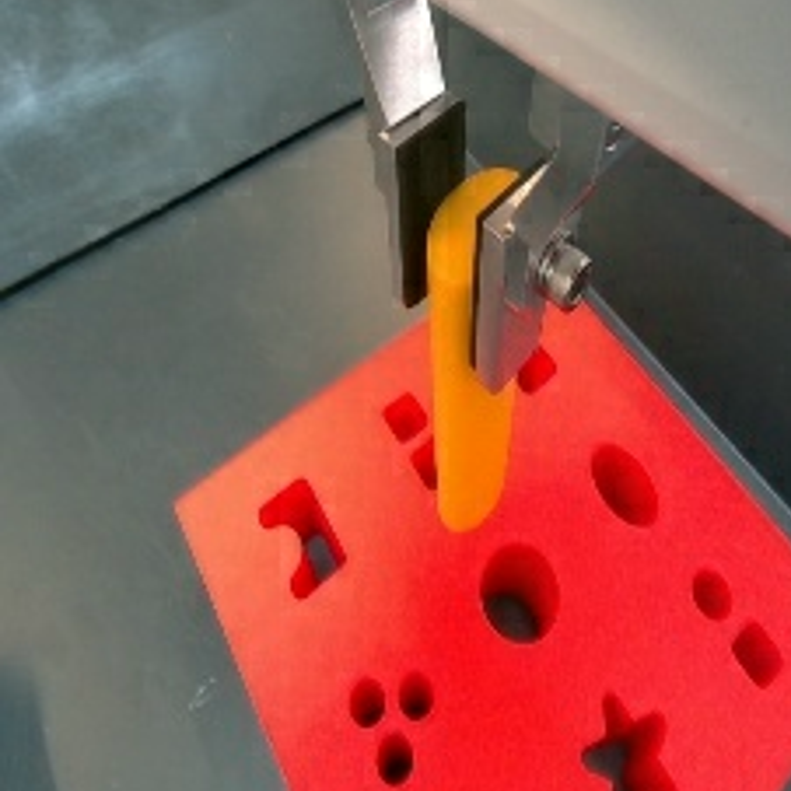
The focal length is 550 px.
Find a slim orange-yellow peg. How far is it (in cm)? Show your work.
Position in the image: (470, 421)
Edge pixels: (467, 526), (472, 177)
Size in the image = √((472 - 467)² + (526 - 177)²) = 349 px
True size ≈ 11.1 cm
Distance = focal length × true size / size in the image = 550 × 11.1 / 349 = 17.5 cm
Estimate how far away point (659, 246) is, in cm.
33.0
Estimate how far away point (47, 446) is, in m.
0.324
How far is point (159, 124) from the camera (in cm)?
39.9
